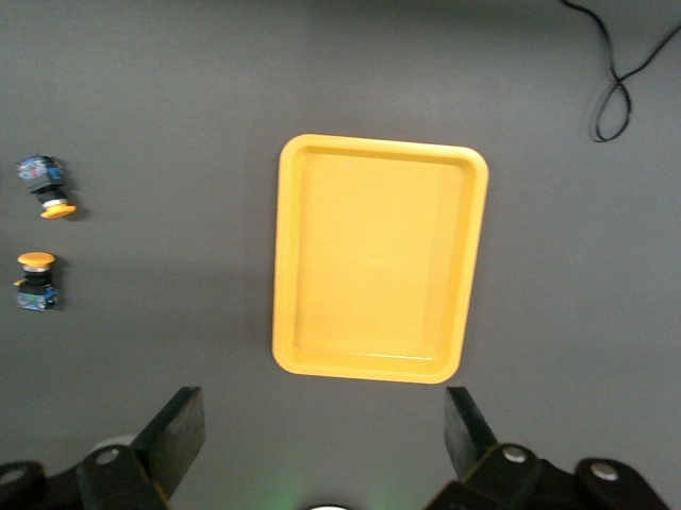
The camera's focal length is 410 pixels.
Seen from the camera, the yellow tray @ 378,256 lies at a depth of 57 centimeters.
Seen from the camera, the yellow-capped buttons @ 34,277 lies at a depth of 57 centimeters.
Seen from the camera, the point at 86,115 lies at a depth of 54 centimeters.
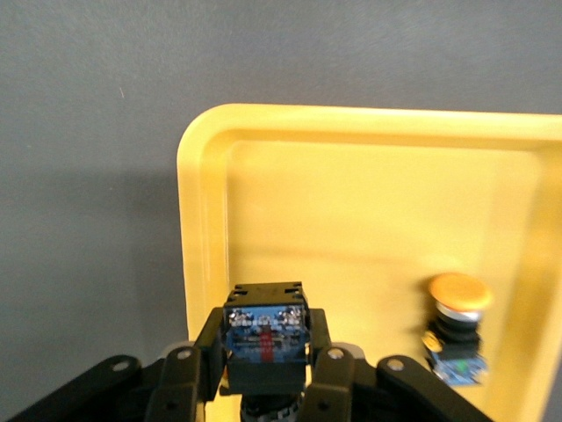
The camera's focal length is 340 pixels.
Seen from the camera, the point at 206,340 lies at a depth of 13 centimeters.
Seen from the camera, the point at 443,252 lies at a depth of 25 centimeters.
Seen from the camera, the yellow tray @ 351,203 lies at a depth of 24 centimeters.
